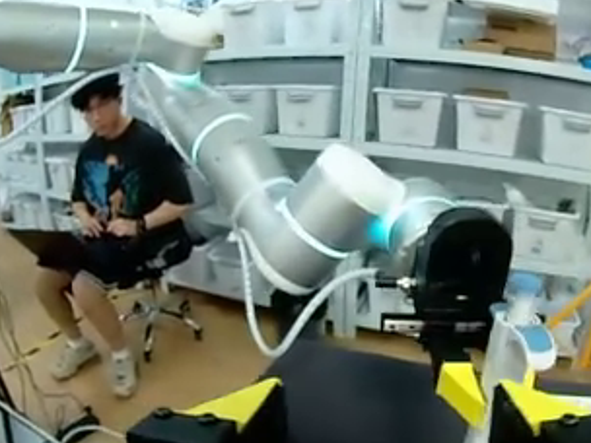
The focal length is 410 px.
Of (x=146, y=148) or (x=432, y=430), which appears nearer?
(x=432, y=430)

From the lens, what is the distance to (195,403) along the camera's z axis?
1.537 meters

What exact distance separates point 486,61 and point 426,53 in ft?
0.796

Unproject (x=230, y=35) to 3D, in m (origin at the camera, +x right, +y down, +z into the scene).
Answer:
(-0.354, -0.892, 1.849)

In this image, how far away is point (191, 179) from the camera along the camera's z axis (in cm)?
213.9

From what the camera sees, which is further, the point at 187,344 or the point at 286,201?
the point at 187,344

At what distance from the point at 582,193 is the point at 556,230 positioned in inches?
18.70

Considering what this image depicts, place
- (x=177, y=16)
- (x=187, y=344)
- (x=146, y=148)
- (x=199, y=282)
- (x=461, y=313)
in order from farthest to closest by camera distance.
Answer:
1. (x=199, y=282)
2. (x=187, y=344)
3. (x=146, y=148)
4. (x=177, y=16)
5. (x=461, y=313)

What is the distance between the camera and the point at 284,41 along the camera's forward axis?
5.918 feet

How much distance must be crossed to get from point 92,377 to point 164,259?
0.668 metres

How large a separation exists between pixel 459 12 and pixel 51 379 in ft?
8.474

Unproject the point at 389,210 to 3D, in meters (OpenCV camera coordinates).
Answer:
(0.104, -0.012, 0.448)

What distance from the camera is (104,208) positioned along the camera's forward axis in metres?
1.723

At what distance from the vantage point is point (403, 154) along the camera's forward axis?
5.317 feet

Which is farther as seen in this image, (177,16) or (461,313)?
(177,16)

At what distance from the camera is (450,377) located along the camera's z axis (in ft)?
0.742

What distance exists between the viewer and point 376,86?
1.790 metres

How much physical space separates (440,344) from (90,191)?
1.820m

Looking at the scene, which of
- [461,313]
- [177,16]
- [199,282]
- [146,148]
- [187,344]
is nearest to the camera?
[461,313]

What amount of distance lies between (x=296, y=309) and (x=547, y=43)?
1644mm

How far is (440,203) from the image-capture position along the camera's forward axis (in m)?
0.430

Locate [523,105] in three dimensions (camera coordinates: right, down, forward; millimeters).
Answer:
(858, -464, 1363)

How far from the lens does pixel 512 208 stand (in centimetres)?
148.6
